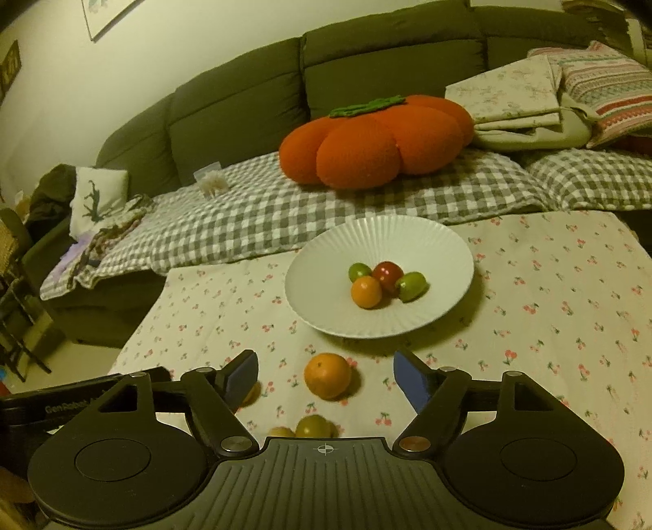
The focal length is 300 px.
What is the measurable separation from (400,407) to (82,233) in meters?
1.43

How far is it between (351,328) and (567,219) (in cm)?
33.5

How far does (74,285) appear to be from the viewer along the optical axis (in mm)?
715

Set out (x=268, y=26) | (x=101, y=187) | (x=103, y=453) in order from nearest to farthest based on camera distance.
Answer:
(x=103, y=453), (x=268, y=26), (x=101, y=187)

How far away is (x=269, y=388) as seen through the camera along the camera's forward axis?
288 mm

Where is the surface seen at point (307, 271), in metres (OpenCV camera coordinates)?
(-0.024, -0.012, 0.363)

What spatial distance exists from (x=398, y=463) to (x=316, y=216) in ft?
1.42

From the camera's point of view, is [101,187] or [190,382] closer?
[190,382]

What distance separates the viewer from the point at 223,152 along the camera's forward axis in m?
0.94

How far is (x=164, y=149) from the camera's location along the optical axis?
100.6 centimetres

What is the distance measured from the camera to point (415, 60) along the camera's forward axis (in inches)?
26.63

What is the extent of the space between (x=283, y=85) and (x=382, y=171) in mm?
670

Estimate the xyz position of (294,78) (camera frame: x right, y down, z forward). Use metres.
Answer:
(-0.106, -0.654, 0.818)

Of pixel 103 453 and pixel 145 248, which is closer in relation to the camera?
pixel 103 453

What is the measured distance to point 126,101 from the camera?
1058 mm

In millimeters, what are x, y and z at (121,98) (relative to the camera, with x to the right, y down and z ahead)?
(-1030, -914, 1051)

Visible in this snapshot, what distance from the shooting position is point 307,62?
799mm

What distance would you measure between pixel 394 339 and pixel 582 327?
0.20 m

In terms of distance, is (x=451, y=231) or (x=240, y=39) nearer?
(x=451, y=231)

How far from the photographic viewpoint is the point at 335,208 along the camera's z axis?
17.96 inches

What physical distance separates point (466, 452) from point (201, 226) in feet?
1.88

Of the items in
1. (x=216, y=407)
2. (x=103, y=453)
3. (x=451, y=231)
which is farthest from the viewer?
(x=451, y=231)

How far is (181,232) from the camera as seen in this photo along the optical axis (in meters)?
0.55
